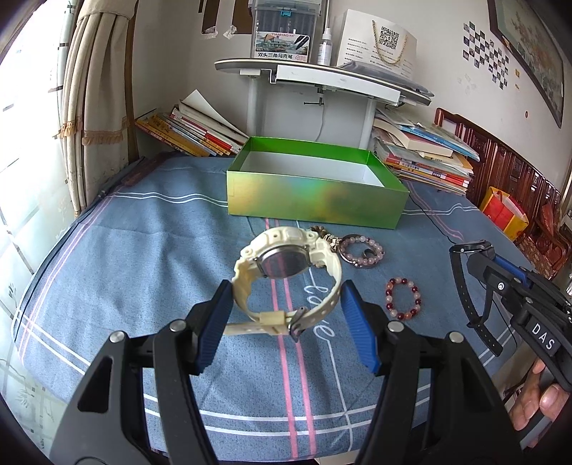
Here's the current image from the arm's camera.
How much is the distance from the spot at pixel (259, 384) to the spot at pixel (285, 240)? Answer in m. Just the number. 0.123
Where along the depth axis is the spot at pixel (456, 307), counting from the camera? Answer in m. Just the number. 0.211
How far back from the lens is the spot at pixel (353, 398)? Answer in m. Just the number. 0.136
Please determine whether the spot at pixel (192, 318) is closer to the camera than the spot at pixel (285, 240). Yes.
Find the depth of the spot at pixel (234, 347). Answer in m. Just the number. 0.169
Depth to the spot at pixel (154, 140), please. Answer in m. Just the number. 0.510
